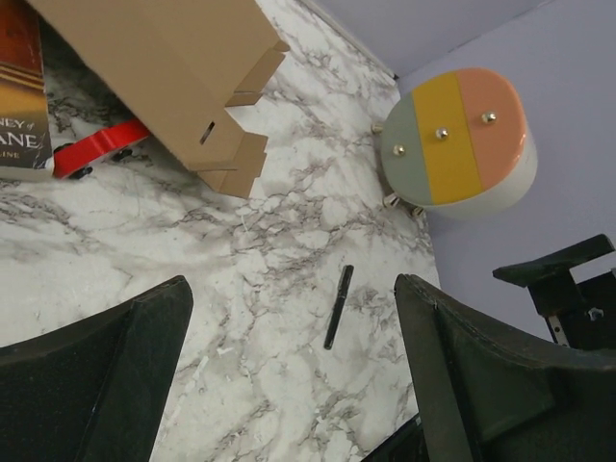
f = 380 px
[request] Trimming one side off the image so that the dark book stays in, which side goes, the left or right?
A: right B: left
[reply] A
[request] To turn away from the cardboard near column 180, row 60, should the wrist camera pan right or left?
A: right B: left
[reply] A
